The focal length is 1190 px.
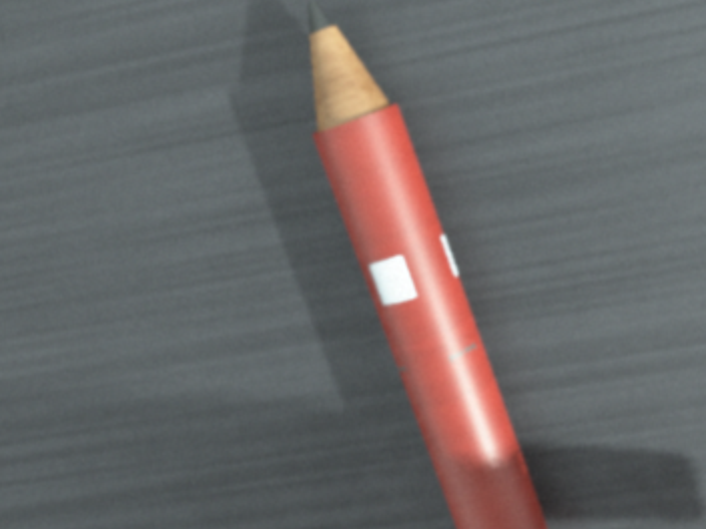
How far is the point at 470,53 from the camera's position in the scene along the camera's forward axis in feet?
0.503

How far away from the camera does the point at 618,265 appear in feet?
0.511

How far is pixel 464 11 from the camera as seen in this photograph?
0.152 metres

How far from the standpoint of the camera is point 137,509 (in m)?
0.176

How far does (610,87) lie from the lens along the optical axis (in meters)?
0.151

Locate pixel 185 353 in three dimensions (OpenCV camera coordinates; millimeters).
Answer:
(-24, 13, 169)

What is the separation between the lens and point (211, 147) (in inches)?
6.39

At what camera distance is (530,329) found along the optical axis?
0.524 feet

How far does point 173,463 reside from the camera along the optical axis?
173 mm
